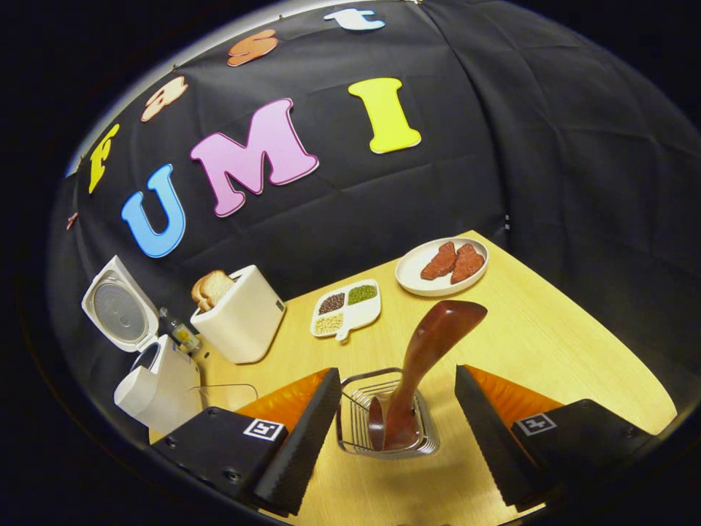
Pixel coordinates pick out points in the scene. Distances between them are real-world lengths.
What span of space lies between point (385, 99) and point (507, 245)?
762 millimetres

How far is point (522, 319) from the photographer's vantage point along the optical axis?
26.2 cm

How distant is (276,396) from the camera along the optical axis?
10.2cm

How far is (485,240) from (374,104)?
1.847ft

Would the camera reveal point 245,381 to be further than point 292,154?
No

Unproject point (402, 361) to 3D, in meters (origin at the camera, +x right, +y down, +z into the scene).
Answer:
(0.070, 0.161, 0.306)

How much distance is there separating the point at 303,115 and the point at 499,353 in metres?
0.782

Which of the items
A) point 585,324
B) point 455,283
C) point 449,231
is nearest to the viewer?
point 585,324

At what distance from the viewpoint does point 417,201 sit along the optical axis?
0.689m

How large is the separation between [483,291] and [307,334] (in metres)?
0.364

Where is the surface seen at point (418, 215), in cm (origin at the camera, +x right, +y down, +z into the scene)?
(21.1, -17.4, 70.6)

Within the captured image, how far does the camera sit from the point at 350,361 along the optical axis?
0.351m

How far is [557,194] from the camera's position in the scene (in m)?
0.482

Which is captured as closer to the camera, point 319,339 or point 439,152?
point 319,339

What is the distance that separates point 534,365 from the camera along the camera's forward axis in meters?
0.192

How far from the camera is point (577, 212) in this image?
1.425ft

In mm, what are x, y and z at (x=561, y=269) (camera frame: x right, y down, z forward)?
(712, 19, 564)

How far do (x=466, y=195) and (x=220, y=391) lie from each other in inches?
37.70

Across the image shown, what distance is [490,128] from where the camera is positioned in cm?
59.3

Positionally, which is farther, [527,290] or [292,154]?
[292,154]

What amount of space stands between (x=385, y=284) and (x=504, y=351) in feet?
1.040

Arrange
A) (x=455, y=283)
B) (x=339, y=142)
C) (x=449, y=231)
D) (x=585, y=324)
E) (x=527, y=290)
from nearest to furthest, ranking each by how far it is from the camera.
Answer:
(x=585, y=324) → (x=527, y=290) → (x=455, y=283) → (x=339, y=142) → (x=449, y=231)

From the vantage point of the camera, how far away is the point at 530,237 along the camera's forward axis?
65.7cm
